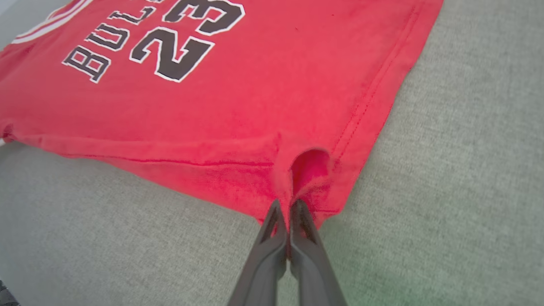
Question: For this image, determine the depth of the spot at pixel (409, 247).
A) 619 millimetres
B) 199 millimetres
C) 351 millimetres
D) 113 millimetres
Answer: D

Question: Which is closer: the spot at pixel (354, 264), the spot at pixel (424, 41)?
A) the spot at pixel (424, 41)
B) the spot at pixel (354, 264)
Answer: B

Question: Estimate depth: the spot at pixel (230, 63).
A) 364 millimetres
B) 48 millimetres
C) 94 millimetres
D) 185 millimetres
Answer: D

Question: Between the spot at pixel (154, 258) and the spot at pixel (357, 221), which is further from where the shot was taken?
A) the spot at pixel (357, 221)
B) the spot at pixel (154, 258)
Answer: B

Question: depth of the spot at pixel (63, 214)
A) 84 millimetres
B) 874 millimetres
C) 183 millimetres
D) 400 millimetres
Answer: C

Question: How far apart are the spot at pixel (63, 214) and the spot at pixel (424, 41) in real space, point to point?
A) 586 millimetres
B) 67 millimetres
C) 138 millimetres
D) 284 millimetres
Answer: D

